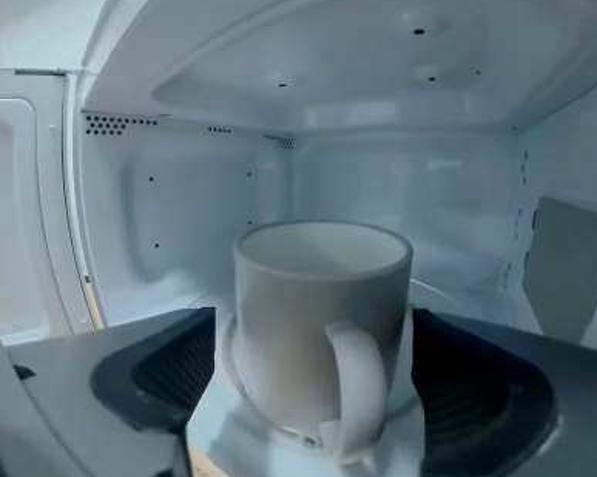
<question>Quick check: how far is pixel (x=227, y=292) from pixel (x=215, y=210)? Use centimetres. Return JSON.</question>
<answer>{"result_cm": 9.2}</answer>
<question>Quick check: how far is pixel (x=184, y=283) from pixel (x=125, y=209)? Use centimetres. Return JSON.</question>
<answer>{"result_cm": 9.5}</answer>
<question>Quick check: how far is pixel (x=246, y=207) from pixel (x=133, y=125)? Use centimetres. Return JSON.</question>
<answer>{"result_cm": 16.5}</answer>
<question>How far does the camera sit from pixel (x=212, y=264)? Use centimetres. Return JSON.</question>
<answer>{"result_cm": 26.2}</answer>
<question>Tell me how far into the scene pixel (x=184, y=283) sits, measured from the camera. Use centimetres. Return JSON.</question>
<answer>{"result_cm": 23.1}</answer>
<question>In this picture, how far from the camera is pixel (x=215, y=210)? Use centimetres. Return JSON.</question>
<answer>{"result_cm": 26.0}</answer>
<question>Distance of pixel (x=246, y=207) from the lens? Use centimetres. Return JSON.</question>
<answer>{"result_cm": 29.7}</answer>
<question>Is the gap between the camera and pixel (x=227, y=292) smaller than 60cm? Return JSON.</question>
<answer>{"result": true}</answer>
